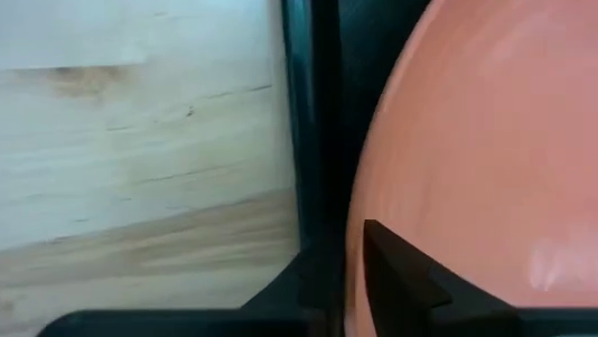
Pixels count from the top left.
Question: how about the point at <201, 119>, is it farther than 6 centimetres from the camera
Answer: Yep.

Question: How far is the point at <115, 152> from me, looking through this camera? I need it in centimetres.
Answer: Around 13.0 centimetres.

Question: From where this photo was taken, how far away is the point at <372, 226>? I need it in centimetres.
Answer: About 9.8 centimetres.

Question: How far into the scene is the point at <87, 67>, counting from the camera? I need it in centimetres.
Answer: 12.4 centimetres from the camera.

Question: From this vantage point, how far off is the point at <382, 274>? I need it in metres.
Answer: Somewhere near 0.079 metres.

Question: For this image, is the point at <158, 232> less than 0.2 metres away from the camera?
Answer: Yep.

